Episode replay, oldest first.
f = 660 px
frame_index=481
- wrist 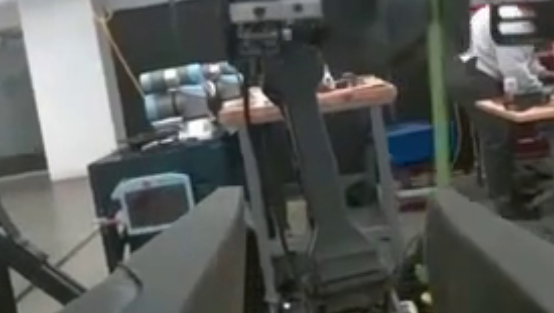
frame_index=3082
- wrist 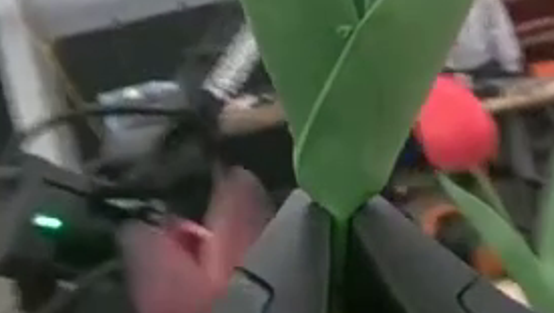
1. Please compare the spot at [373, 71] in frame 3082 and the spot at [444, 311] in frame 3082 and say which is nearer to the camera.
The spot at [444, 311] in frame 3082.
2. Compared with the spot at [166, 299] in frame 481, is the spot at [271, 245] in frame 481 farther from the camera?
Yep.
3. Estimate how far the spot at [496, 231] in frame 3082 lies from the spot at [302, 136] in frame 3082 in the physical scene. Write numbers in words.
Twenty-two centimetres.
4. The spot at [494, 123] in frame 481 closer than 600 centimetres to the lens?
Yep.
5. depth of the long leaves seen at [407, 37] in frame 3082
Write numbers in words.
Nine centimetres.
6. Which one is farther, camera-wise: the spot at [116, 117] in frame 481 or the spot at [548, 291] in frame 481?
The spot at [116, 117] in frame 481.
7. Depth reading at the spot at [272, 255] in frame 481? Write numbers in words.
Two hundred ninety-six centimetres.
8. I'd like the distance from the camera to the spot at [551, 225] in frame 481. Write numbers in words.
Two hundred ninety-four centimetres.
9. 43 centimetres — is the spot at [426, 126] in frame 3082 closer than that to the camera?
Yep.
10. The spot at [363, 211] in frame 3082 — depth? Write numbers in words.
Nine centimetres.
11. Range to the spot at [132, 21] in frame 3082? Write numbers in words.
Four hundred eighty-seven centimetres.
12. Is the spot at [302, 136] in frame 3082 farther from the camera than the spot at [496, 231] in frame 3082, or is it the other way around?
The spot at [496, 231] in frame 3082.
